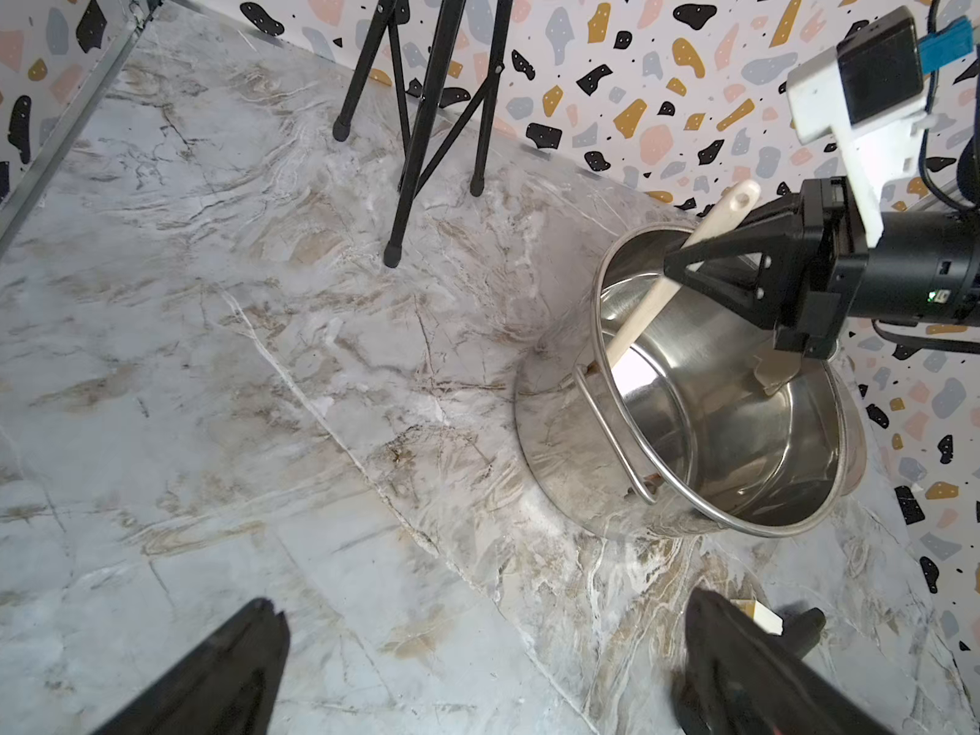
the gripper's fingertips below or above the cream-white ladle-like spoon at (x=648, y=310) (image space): below
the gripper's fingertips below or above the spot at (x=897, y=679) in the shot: above
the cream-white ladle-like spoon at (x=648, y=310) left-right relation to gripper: right
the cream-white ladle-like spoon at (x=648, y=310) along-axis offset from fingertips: 0.252 meters
